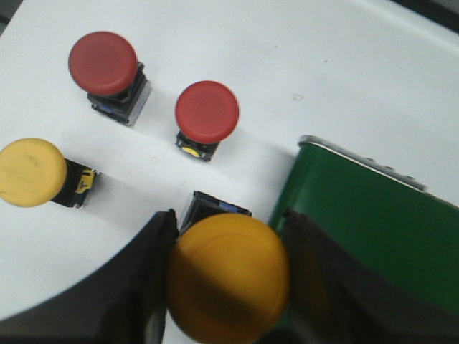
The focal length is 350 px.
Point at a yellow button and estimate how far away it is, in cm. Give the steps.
Position in the image: (32, 164)
Edges: (33, 137), (33, 206)
Size in pixels = 206 − 137 = 69 px
Physical size ≈ 3.7 cm
Distance from the camera = focal length × physical size / size in pixels = 350 × 3.7 / 69 = 18.8 cm
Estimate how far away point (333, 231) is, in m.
0.21
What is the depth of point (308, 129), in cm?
29.0
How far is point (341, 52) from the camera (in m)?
0.30
